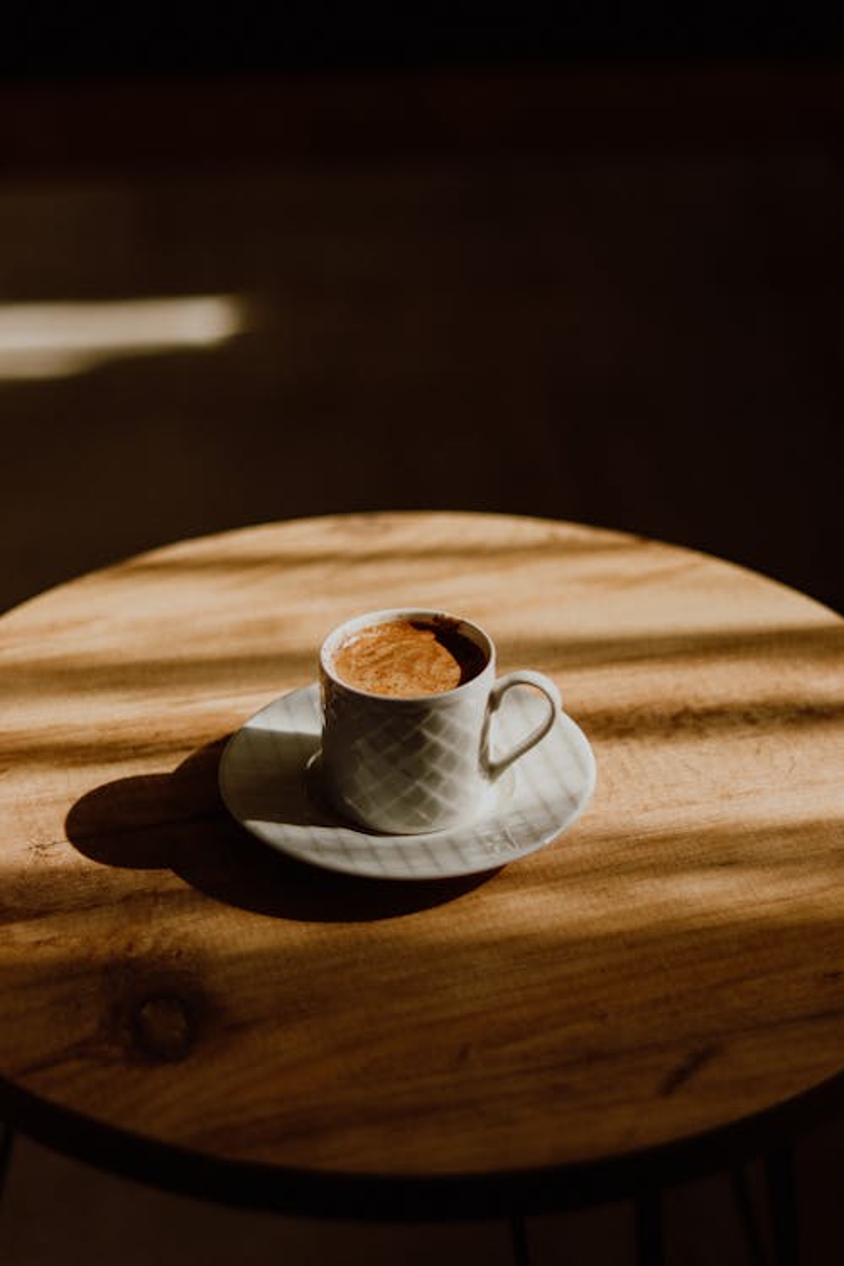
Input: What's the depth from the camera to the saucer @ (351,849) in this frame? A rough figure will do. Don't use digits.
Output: sixty-one centimetres
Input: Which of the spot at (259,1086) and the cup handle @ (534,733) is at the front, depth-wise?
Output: the spot at (259,1086)
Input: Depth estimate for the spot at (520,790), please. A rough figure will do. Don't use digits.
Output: sixty-four centimetres
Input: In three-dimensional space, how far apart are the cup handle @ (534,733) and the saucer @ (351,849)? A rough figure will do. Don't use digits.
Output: seven centimetres
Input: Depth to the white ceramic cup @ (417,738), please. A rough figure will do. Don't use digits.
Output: sixty-one centimetres
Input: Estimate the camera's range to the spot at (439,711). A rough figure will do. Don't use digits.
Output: sixty-one centimetres
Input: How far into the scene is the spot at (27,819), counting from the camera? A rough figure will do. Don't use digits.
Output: sixty-four centimetres
